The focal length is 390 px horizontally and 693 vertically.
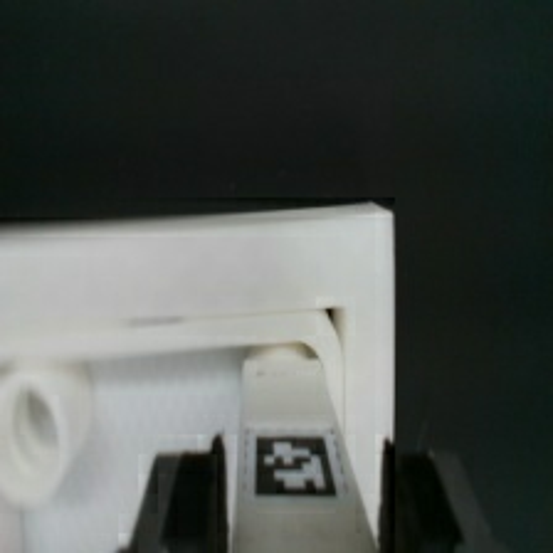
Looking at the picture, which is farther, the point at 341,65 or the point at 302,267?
the point at 341,65

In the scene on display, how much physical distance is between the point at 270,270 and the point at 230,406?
0.174 ft

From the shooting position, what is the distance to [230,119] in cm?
17.4

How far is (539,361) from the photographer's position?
19.2 cm

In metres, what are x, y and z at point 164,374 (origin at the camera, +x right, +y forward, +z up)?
(-0.054, 0.182, -0.027)

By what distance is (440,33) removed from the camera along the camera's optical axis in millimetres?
175

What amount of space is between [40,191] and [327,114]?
0.419 ft

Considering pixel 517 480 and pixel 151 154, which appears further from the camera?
pixel 517 480

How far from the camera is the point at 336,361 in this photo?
0.512 ft

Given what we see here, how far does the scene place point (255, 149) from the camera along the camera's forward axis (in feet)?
0.576

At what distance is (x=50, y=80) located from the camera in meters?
0.168

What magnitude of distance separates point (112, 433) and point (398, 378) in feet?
0.449

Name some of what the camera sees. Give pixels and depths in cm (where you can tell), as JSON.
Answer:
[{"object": "round socket", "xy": [30, 428], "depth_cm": 17.6}, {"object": "tagged leg", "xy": [299, 472]}]

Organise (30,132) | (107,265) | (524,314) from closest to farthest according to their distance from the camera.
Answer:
1. (107,265)
2. (30,132)
3. (524,314)

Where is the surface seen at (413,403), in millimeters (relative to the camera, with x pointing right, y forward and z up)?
(65, 191, -36)

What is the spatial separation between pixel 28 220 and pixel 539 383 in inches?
9.61

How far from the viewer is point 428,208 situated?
0.598ft

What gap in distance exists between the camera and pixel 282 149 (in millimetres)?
176
